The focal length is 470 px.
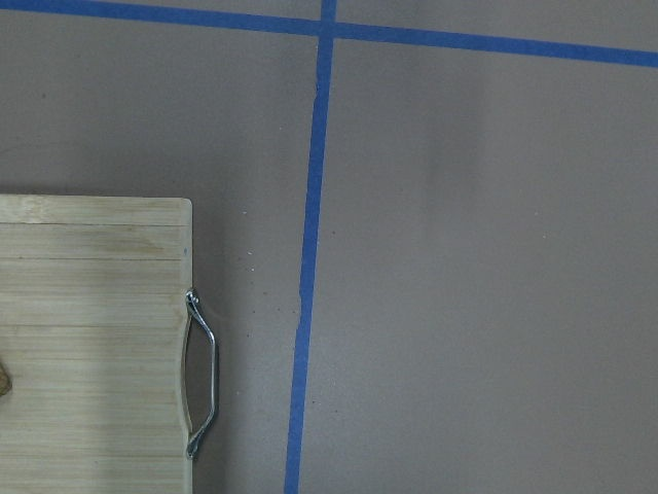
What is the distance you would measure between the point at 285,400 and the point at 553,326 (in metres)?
0.207

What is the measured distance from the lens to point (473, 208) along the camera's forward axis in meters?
0.344

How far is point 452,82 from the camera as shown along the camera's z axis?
0.336 meters

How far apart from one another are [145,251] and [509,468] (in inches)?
12.26

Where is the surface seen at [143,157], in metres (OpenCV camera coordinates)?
(-0.129, -0.061, 0.329)

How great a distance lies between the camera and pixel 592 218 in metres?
0.349

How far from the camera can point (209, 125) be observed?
0.330 metres

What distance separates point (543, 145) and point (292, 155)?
18.1 cm

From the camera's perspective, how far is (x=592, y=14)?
0.337 m

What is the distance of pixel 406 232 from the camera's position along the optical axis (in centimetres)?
34.3

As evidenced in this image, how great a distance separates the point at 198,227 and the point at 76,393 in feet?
0.459

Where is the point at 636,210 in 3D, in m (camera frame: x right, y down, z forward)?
(0.228, -0.026, 0.350)

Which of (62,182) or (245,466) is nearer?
(62,182)

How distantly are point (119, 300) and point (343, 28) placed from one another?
0.242 m

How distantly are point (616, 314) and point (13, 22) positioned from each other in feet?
1.561

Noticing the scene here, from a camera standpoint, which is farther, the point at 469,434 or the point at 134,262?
the point at 469,434

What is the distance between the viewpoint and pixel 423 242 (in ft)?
1.130

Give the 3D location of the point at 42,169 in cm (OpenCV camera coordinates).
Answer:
(-19.8, -5.2, 32.6)

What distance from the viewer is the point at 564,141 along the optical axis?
34.3 centimetres

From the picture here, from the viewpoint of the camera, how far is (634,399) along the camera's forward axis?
1.185 ft
